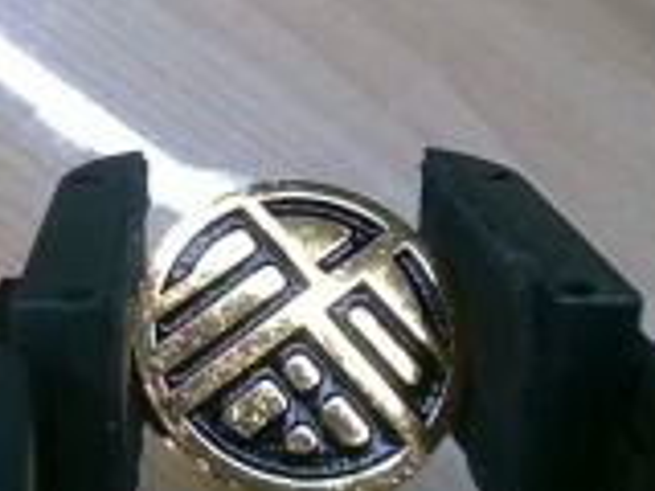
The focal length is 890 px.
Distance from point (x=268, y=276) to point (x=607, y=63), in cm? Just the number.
11
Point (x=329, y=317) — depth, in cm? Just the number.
9
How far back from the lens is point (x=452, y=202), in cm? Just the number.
10
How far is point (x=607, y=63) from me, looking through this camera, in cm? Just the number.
18
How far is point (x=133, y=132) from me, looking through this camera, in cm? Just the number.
15
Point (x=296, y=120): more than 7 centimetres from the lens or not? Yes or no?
yes
